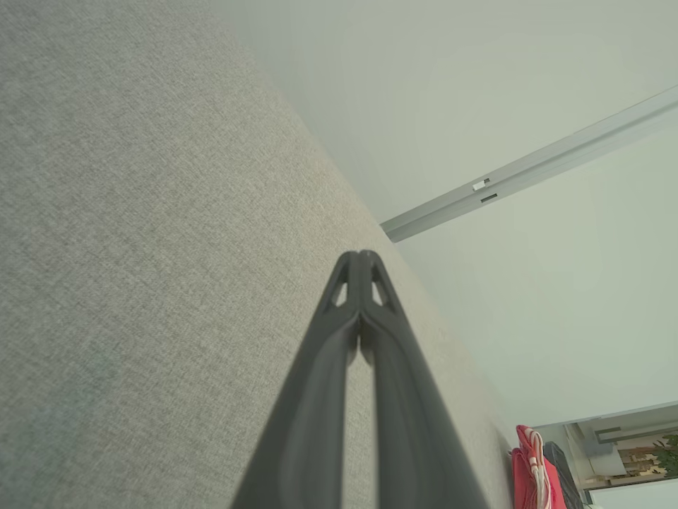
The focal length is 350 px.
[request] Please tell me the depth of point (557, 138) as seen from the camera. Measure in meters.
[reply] ~0.630 m
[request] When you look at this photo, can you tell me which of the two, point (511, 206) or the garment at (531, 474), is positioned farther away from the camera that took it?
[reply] Point (511, 206)
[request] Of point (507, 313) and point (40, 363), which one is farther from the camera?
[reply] Point (507, 313)
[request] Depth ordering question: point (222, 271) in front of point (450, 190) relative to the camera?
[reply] Yes
